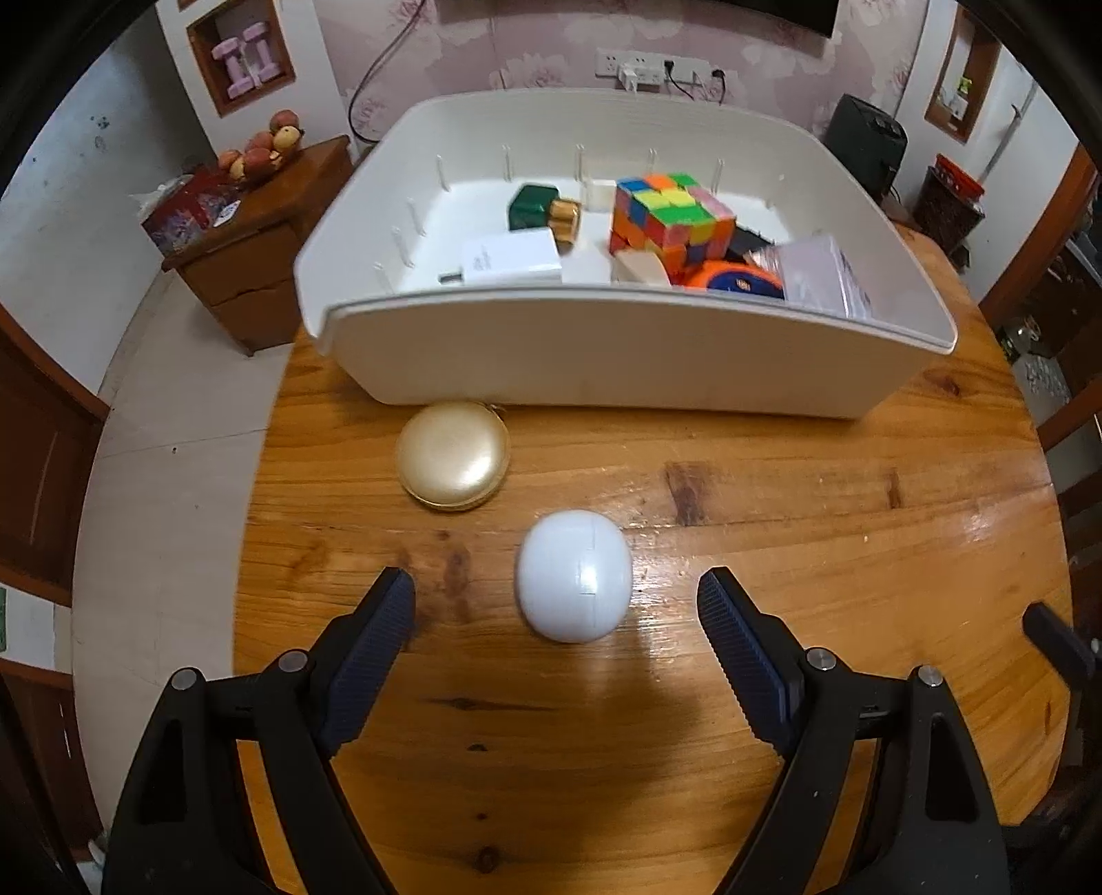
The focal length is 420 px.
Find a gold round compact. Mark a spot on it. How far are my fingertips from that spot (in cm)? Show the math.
Where the fingertips would meet: pixel (552, 571), depth ≈ 13.1 cm
Gold round compact: pixel (453, 449), depth ≈ 18.3 cm
Forward = object depth - fingertip depth = 18.3 - 13.1 = 5.2 cm
Right of the fingertips ≈ -4.3 cm
Down from the fingertips ≈ -4.0 cm
Straight-line distance = √(forward² + right² + down²) = √(5.2² + (-4.3)² + (-4.0)²) = 7.8 cm
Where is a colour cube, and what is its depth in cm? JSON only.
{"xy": [667, 215], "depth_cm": 19.3}
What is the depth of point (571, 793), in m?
0.137
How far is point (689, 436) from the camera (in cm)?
20.1
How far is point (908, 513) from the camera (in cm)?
17.9
